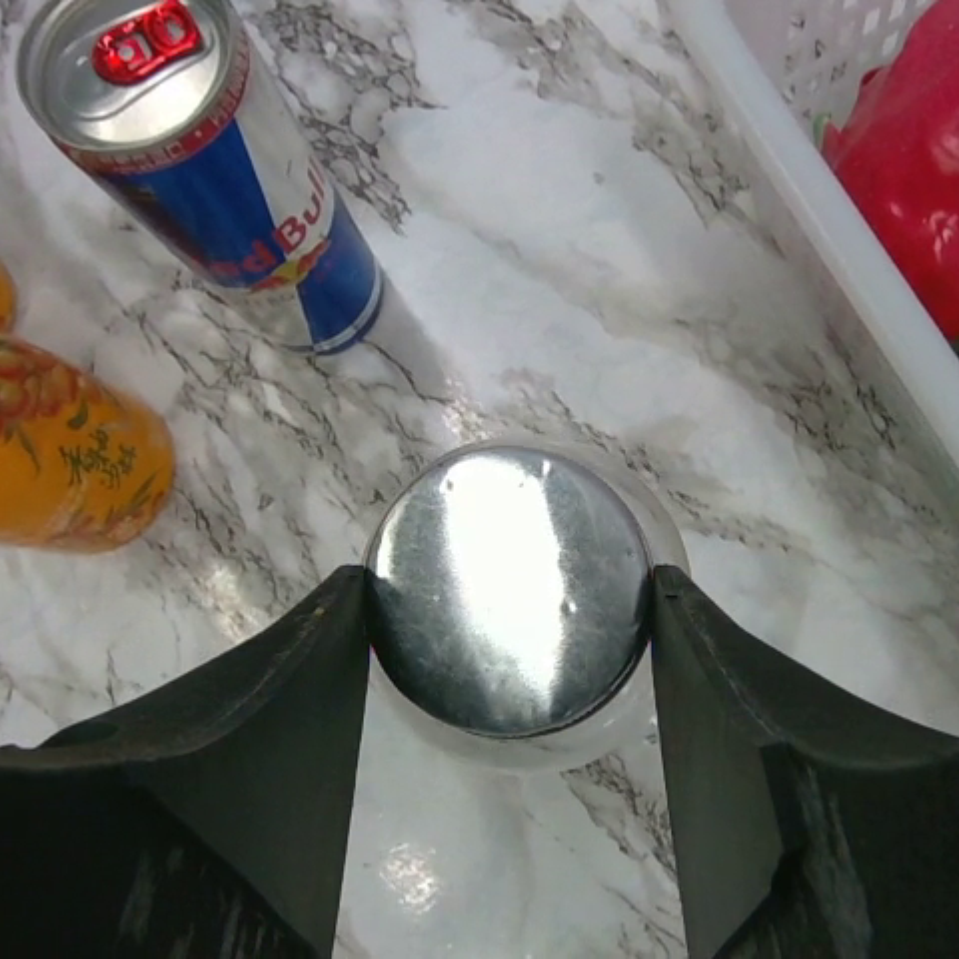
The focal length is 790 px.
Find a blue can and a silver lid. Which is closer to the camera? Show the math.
Blue can: pixel (230, 180), depth ≈ 19.4 cm
Silver lid: pixel (500, 540), depth ≈ 13.8 cm
Compare the depths: 13.8 < 19.4
Closer to the camera: silver lid
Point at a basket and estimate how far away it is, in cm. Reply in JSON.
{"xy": [902, 320], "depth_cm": 18.3}
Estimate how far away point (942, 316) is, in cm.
22.4
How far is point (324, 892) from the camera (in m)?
0.109
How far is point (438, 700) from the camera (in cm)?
13.4
